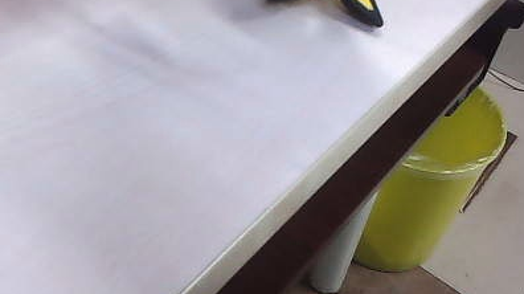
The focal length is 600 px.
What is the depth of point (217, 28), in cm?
31.8
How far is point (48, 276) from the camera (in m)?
0.21
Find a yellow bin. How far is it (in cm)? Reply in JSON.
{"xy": [426, 190], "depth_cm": 90.5}
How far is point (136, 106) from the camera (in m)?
0.27
